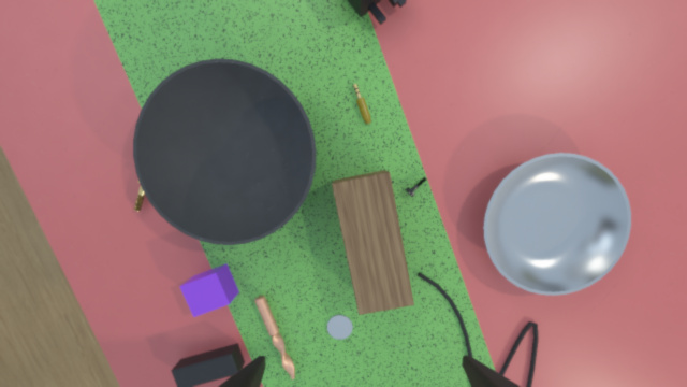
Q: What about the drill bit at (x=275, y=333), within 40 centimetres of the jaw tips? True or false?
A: true
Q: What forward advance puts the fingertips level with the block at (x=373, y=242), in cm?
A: approximately 11.0 centimetres
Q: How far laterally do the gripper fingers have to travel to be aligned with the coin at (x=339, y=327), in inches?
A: left 0.6 inches
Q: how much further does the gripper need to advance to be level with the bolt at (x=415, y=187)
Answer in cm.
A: approximately 14.6 centimetres
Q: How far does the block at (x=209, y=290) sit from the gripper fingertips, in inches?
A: approximately 7.4 inches
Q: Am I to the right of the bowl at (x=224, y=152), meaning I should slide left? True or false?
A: true
